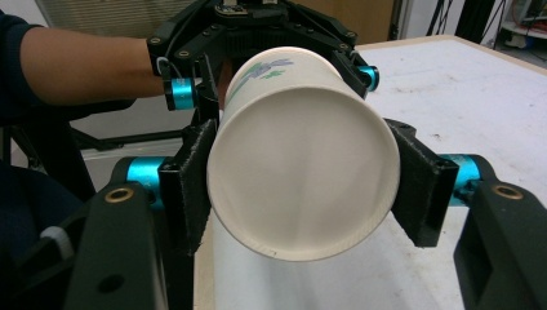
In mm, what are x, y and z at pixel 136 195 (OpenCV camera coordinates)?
(-33, 10, 67)

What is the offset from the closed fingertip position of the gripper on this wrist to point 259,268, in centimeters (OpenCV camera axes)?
(-1.9, 7.8, 9.6)

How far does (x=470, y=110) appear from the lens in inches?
14.14

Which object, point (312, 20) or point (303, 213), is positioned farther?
point (312, 20)

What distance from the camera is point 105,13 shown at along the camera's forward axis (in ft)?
4.945

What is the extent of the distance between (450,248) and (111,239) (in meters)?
0.232

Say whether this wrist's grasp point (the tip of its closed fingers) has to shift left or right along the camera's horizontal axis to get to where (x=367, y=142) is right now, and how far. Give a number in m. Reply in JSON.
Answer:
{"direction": "right", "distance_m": 0.017}

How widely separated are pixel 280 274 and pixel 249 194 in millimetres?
141

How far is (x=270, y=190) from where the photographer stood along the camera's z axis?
0.083 meters

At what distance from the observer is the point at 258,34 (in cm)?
18.5

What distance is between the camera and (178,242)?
79 millimetres

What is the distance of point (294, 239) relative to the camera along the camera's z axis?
0.288 ft

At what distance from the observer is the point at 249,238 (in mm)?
87

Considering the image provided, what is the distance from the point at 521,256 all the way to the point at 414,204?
30 millimetres

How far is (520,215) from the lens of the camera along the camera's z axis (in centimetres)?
6.1

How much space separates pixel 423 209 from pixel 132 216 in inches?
2.89

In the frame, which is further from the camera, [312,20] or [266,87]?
[312,20]

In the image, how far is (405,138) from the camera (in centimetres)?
8.6

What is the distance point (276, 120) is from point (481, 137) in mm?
332

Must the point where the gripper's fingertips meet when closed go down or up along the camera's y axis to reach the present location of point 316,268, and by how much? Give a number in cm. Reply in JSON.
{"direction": "down", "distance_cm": 7.6}

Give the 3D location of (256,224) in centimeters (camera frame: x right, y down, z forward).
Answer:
(-0.5, 2.1, 8.6)

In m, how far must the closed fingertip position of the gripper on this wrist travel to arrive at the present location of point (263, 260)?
0.126

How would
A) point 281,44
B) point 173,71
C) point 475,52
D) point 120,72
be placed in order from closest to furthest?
point 173,71 → point 281,44 → point 120,72 → point 475,52

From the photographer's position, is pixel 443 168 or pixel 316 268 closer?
pixel 443 168

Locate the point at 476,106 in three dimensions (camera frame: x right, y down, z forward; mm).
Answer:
(267, -63, 366)

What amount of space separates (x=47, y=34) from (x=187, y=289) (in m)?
0.305

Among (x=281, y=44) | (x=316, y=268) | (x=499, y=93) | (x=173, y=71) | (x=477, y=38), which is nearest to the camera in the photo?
(x=173, y=71)
